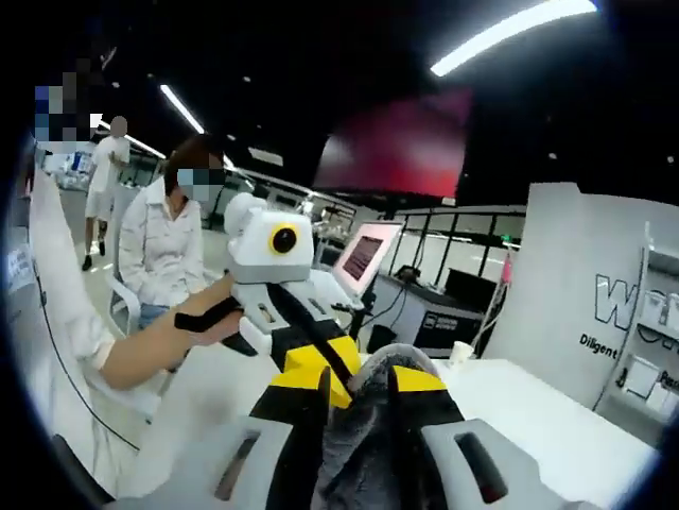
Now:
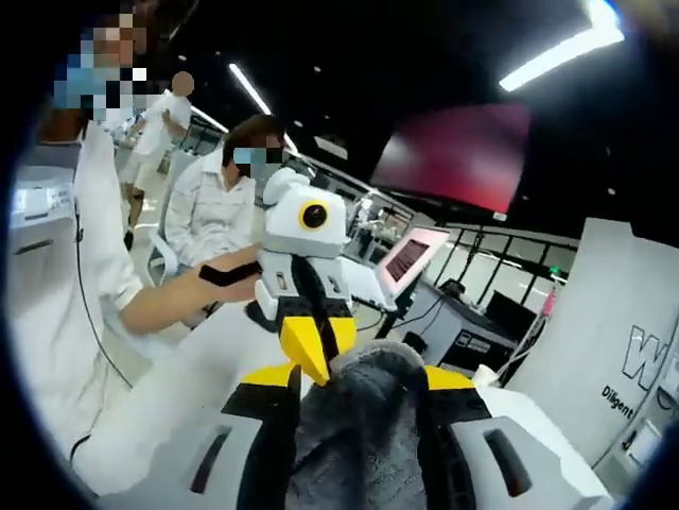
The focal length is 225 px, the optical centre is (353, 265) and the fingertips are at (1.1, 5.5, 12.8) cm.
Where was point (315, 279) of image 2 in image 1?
[297, 305]
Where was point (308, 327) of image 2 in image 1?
[313, 356]
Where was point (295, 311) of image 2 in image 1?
[294, 343]
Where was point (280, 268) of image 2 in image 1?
[260, 300]
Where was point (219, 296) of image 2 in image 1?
[199, 341]
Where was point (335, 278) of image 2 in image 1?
[316, 300]
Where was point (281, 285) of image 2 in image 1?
[268, 318]
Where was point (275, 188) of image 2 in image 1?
[235, 216]
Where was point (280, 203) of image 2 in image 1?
[246, 232]
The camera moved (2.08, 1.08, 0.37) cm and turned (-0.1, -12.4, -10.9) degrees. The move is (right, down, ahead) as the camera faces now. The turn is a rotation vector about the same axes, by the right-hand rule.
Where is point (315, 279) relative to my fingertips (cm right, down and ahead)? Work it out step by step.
Match in image 1: (297, 305)
Lens distortion: small
Corrected for the turn = (297, 305) rotated by (0.1, 12.4, 10.9) degrees = (340, 297)
Disparity in x = 340 - 315 = 25 px
Pixels from centre = 340 - 353 = -13 px
Depth = (focal length * move right - pixels from centre * move ahead) / disparity = (225 * 2.08 - (-13) * 0.37) / 25 = (468 - (-4.81)) / 25 = 472.81 / 25 = 18.9 cm
Right of the camera: about -3.3 cm
Down from the camera: about 1.3 cm
Offset = (right, down, depth) - fingertips = (-3.3, 1.3, 18.9) - (1.1, 5.5, 12.8) = (-4.4, -4.2, 6.1) cm
If I closed now, would that point be between the fingertips? no
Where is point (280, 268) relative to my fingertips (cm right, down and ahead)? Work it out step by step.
Match in image 1: (260, 300)
Lens distortion: too large to triangulate
Estimated depth: about 18.7 cm
Right of the camera: about -6.3 cm
Down from the camera: about 0.3 cm
Offset = (right, down, depth) - fingertips = (-6.3, 0.3, 18.7) - (1.1, 5.5, 12.8) = (-7.4, -5.2, 5.9) cm
If I closed now, would that point be between the fingertips? no
